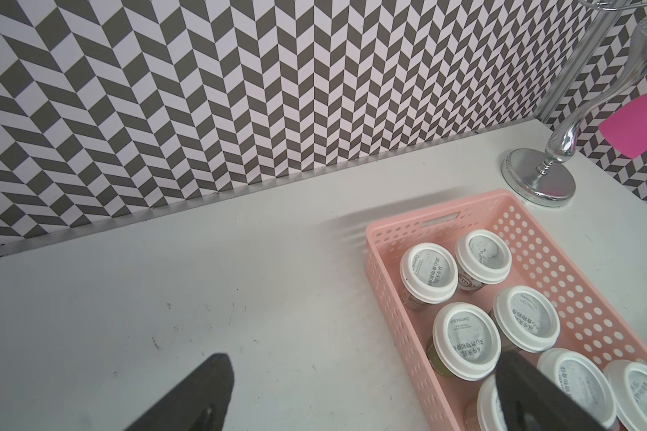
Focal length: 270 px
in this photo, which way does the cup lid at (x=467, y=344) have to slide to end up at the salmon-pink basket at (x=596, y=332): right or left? right
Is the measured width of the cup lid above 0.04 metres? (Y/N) Y
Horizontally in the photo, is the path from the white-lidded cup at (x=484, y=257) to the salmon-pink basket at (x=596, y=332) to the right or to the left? right
